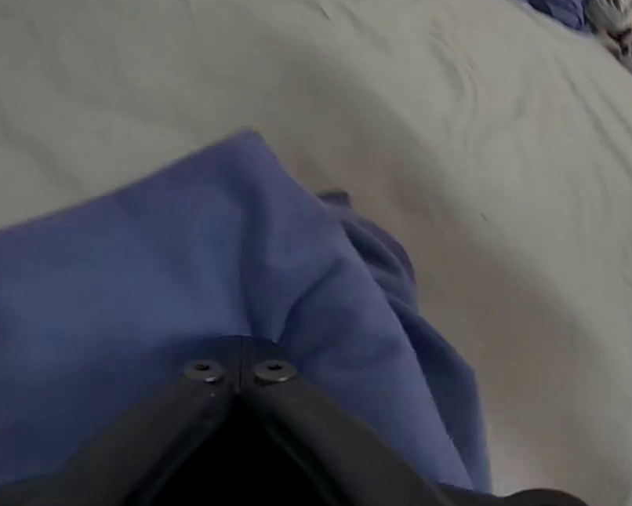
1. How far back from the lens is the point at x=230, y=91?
approximately 9.6 inches
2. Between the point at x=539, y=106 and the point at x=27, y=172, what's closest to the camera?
the point at x=27, y=172
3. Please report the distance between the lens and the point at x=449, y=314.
approximately 7.7 inches
